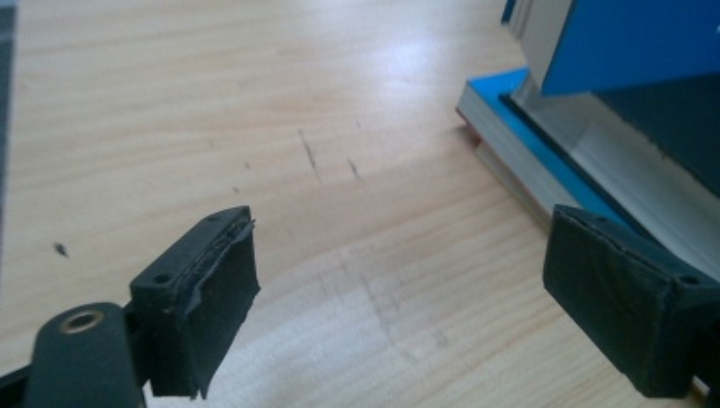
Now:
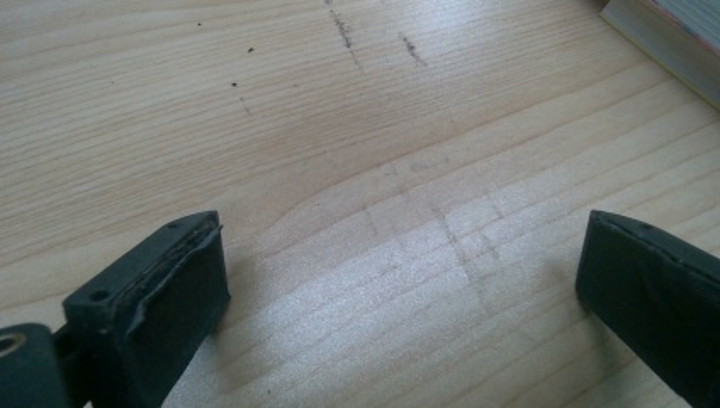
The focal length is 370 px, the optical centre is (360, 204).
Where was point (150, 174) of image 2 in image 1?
hidden
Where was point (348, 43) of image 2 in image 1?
[313, 163]
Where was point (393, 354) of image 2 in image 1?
[332, 367]
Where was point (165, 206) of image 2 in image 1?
hidden
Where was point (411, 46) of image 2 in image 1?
[354, 168]
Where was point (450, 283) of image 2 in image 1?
[369, 324]
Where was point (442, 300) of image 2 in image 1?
[363, 335]
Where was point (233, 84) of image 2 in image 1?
[234, 189]
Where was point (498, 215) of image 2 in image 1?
[400, 282]
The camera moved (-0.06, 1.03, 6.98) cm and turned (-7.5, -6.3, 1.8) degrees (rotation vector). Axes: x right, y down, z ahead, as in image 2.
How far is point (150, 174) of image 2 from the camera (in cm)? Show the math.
In image 1: hidden, so can't triangulate
Estimated depth ≈ 11.5 cm
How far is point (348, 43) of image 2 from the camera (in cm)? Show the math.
In image 1: (313, 163)
Lens distortion: small
With the camera's turn undone = (313, 163) rotated by (7.5, 6.3, -1.8) degrees = (351, 114)
Shift in y = 114 − 43 = 71 px
Pixels from centre = 114 − 204 = -90 px
Depth = (focal length × move down − pixels from centre × move ahead) / shift = (370 × 1.03 − (-90) × 6.98) / 71 = (381.1 − (-628.2)) / 71 = 1009.3 / 71 = 14.2 cm
